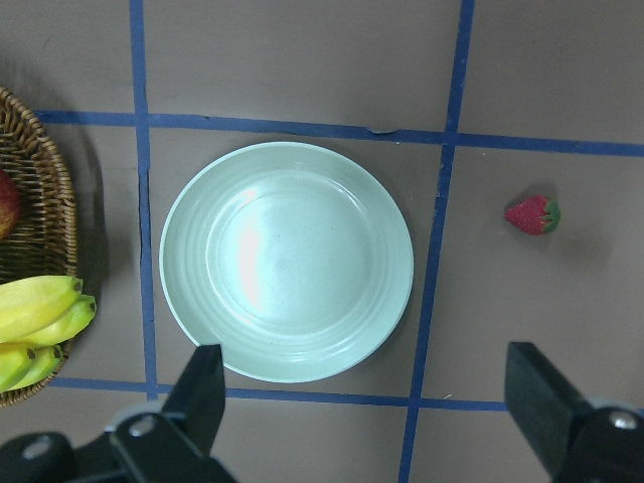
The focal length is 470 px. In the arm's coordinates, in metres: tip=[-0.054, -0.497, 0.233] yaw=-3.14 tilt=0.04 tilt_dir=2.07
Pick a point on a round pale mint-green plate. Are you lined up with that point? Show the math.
Round pale mint-green plate: pixel (287, 257)
Spot straight below the gripper: (345, 221)
Error right in the image ≈ -0.047 m
Error up in the image ≈ -0.030 m
Image right, in the arm's axes = (cos(yaw), sin(yaw)) = (cos(-3.14), sin(-3.14)) = (-1.000, -0.002)
Image up, in the arm's axes = (-sin(yaw), cos(yaw)) = (0.002, -1.000)
Move = error right × image right + error up × image up = -0.047 × (-1.000, -0.002) + (-0.030) × (0.002, -1.000) = (0.047, 0.030) m
New position = tip + move = (-0.054, -0.497) + (0.047, 0.030) = (-0.007, -0.467) m
Length of the move = √(0.047² + 0.030²) = 0.056 m
Lined up (within 0.02 m)? 0.056 ≥ 0.02, so no
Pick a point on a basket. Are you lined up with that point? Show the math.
Basket: pixel (41, 247)
Spot straight below the gripper: (345, 221)
Error right in the image ≈ -0.247 m
Error up in the image ≈ -0.019 m
Image right, in the arm's axes = (cos(yaw), sin(yaw)) = (cos(-3.14), sin(-3.14)) = (-1.000, -0.002)
Image up, in the arm's axes = (-sin(yaw), cos(yaw)) = (0.002, -1.000)
Move = error right × image right + error up × image up = -0.247 × (-1.000, -0.002) + (-0.019) × (0.002, -1.000) = (0.247, 0.019) m
New position = tip + move = (-0.054, -0.497) + (0.247, 0.019) = (0.193, -0.478) m
Length of the move = √(0.247² + 0.019²) = 0.248 m
Lined up (within 0.02 m)? 0.248 ≥ 0.02, so no
